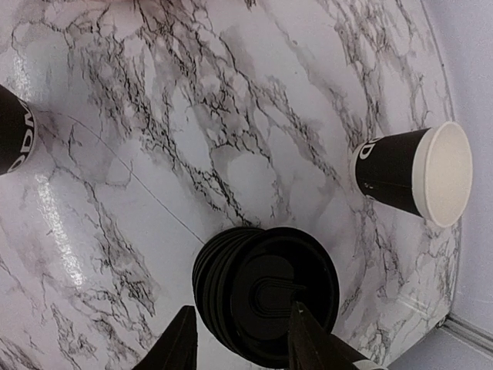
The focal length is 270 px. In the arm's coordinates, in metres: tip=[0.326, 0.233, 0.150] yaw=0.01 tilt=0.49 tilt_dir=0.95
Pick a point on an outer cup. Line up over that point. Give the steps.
Outer cup: at (417, 173)
Going straight down, the gripper lands at: (212, 266)
Gap right in the picture ~ 0.152 m
Gap up in the picture ~ 0.052 m
Picture right, in the arm's axes = (cos(yaw), sin(yaw)) = (cos(0.01), sin(0.01)) = (1.000, 0.010)
Picture up, in the arm's axes = (-sin(yaw), cos(yaw)) = (-0.010, 1.000)
Move = gap right * picture right + gap up * picture up = 0.152 * (1.000, 0.010) + 0.052 * (-0.010, 1.000) = (0.151, 0.054) m
New position = tip + move = (0.326, 0.233) + (0.151, 0.054) = (0.477, 0.287) m
Distance to move = sqrt(0.151**2 + 0.054**2) = 0.160 m
Lined up to begin with (within 0.02 m)? 0.160 >= 0.02, so no
